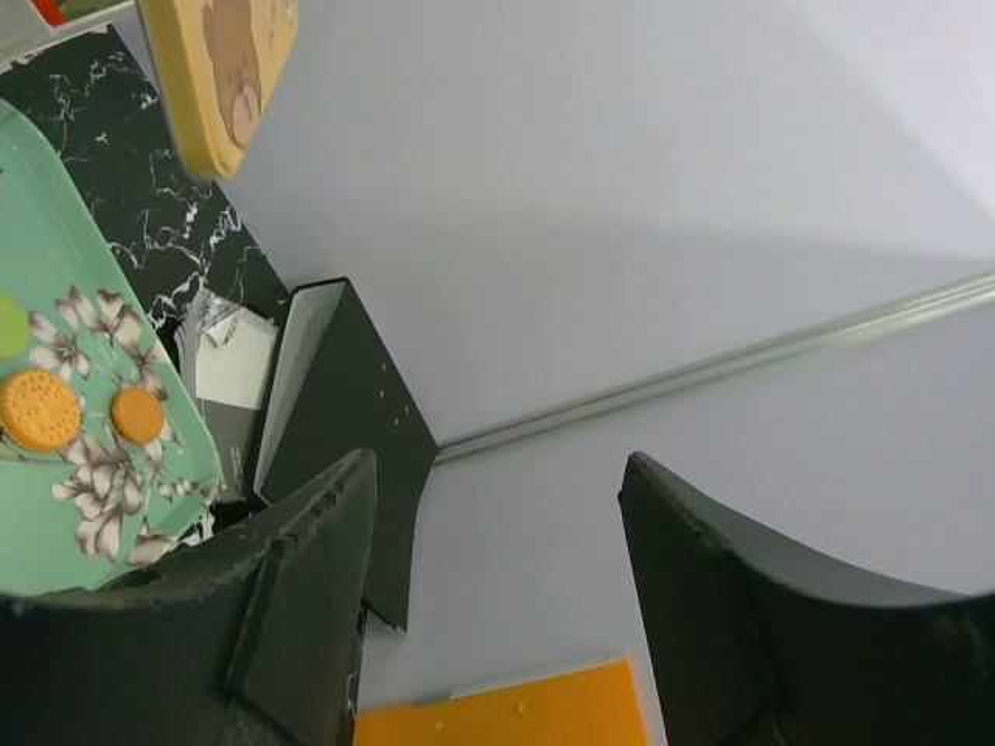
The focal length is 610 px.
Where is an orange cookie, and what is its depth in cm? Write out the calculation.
Position in the image: (39, 407)
Endpoints: (41, 370), (41, 451)
Apparent size = 451 - 370 = 81 px
Real size ≈ 4.9 cm
Depth = focal length · real size / apparent size = 610 · 4.9 / 81 = 36.9 cm
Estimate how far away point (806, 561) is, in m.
0.079
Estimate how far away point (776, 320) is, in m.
0.807
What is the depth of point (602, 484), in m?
0.782
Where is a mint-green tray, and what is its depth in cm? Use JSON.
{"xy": [98, 508], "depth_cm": 37.9}
